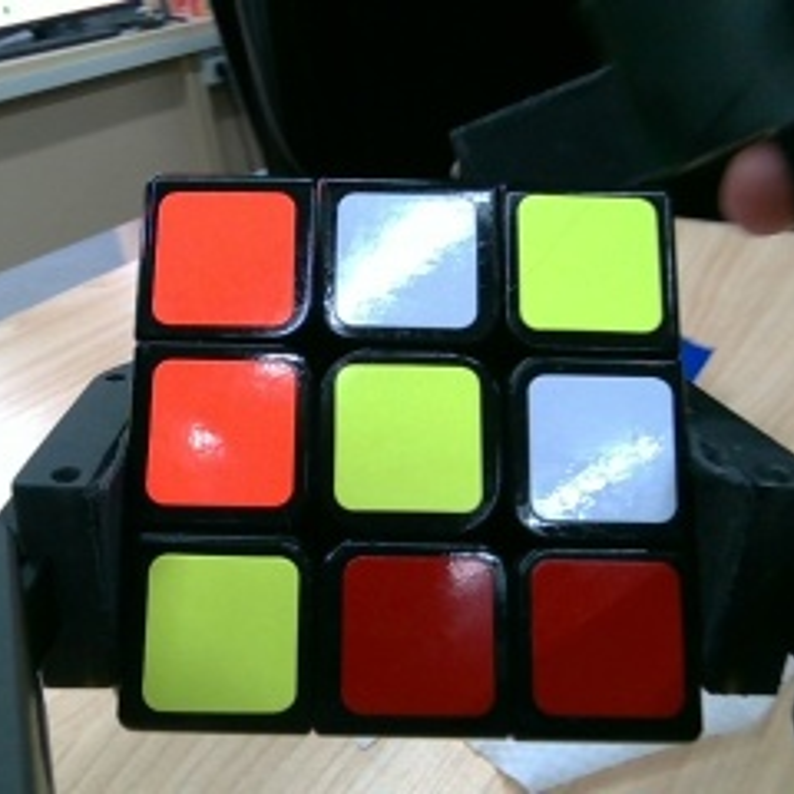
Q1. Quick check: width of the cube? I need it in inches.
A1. 2.4 inches

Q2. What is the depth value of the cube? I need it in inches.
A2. 3.1 inches

